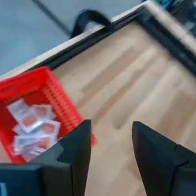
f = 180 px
The fingertips would come level with the packets at (33, 126) after a forward move of 15.2 centimetres.
With the gripper as reference, the packets at (33, 126) sit to the left.
